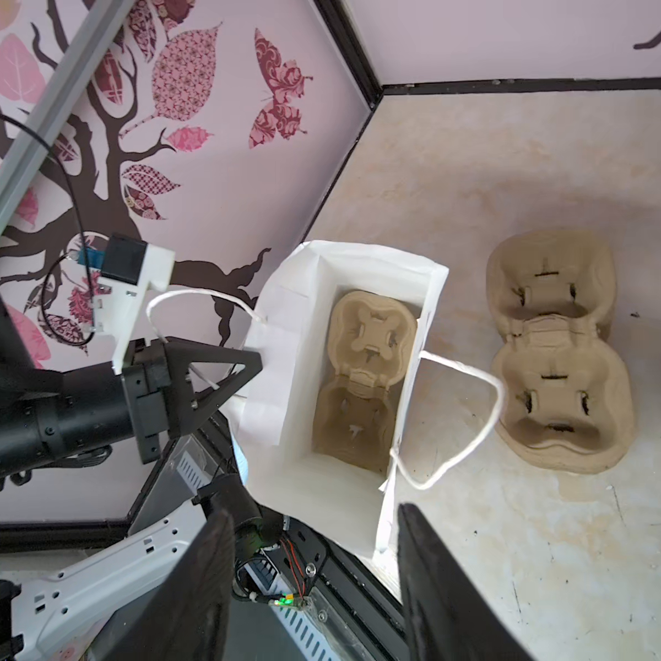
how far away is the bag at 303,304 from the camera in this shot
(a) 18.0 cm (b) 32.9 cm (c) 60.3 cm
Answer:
b
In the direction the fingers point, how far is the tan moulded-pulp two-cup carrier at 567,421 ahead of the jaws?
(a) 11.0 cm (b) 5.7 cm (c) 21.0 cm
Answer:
c
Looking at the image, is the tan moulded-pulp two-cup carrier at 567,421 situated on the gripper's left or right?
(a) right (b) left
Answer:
a
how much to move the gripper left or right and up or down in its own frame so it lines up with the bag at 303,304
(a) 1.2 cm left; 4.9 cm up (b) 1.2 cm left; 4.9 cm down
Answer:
b
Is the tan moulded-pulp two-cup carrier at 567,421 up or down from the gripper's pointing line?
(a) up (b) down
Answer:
b
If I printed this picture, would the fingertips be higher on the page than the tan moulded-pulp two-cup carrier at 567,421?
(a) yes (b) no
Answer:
b
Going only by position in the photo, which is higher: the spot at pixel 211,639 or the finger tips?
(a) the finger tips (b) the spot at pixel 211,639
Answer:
a
